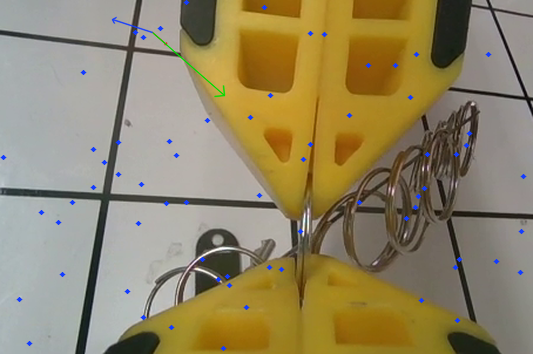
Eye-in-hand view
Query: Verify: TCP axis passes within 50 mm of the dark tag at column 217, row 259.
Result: no
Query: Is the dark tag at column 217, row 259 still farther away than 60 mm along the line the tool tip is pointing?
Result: yes
